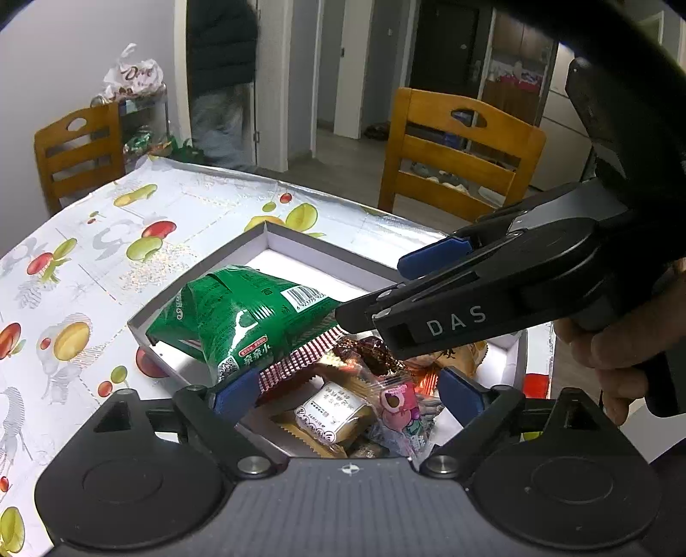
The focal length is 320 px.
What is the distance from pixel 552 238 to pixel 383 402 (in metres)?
0.14

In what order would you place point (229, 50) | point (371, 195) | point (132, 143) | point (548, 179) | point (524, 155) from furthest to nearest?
1. point (548, 179)
2. point (371, 195)
3. point (229, 50)
4. point (132, 143)
5. point (524, 155)

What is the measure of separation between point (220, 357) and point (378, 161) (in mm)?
2960

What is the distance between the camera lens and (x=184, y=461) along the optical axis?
54mm

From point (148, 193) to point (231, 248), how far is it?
0.32m

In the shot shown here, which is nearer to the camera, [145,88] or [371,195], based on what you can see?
[145,88]

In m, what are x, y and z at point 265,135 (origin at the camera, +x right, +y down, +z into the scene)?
(-0.683, -1.277, 2.318)

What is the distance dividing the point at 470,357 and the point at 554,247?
0.547 feet

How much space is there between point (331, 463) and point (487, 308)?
6.8 centimetres

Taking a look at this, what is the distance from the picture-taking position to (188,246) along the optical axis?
37.3cm

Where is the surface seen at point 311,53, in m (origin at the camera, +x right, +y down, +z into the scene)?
(-0.307, -1.923, 2.034)

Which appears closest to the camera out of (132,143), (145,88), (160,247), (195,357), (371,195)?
(195,357)

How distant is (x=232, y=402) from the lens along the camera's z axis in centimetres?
11.0

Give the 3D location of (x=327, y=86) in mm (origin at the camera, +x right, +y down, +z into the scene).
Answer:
(-234, -2193, 2903)

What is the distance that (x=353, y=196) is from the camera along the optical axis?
87.81 inches

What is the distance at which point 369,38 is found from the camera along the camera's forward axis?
2.56m

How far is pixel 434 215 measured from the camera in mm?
2077

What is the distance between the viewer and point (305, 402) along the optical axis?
201 mm

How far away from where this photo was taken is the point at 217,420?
0.250ft

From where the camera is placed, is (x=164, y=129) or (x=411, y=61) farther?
(x=411, y=61)

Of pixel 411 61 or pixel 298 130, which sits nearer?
pixel 298 130

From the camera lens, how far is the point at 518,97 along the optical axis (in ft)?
8.14

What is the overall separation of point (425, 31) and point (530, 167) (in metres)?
3.64
